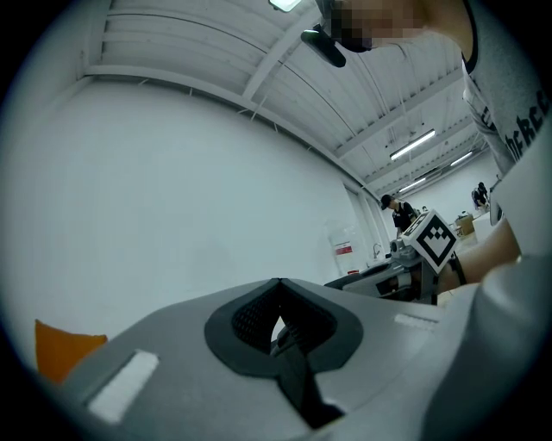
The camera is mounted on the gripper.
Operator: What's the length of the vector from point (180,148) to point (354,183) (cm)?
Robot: Best guess: 353.8 cm.
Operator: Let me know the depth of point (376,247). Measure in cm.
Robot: Close to 200.9 cm.
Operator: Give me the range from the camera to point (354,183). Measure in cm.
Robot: I'd estimate 301.4 cm.
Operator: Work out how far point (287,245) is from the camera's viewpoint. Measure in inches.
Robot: Looks like 35.5 in.
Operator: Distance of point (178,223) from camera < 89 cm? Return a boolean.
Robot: true
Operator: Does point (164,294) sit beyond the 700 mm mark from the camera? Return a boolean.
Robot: false
